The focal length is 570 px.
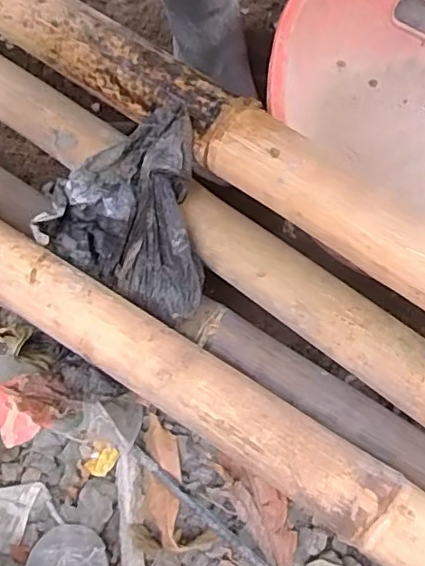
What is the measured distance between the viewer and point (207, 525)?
53.0 centimetres

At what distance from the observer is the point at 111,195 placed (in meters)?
0.50

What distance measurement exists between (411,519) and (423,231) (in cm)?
22.0

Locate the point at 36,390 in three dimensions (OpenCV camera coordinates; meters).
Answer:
(-0.160, 0.098, 0.518)

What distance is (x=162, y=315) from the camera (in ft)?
1.73

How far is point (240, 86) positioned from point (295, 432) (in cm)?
41.3

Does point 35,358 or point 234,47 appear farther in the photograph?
point 234,47

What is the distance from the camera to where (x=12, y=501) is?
0.55 meters

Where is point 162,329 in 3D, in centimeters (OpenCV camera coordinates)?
(-4.4, 4.1, 49.7)

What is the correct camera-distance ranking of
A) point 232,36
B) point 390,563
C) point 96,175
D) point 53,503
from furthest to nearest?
point 232,36, point 53,503, point 96,175, point 390,563

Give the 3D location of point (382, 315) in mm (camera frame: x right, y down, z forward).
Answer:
(147, 28, 483)

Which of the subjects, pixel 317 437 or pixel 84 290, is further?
pixel 84 290

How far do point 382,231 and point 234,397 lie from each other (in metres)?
0.18

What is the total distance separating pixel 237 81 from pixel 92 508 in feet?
1.60

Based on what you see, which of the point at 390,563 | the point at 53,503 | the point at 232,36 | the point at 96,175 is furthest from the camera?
the point at 232,36

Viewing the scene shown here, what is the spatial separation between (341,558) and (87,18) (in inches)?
21.85

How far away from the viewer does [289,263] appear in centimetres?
50.4

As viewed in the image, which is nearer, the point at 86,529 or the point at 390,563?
the point at 390,563

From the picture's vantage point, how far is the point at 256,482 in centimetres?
53.6

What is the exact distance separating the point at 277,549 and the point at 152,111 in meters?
0.41

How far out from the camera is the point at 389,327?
0.48 m

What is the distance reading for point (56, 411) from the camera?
499 mm

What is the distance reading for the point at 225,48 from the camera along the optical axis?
65.7 cm
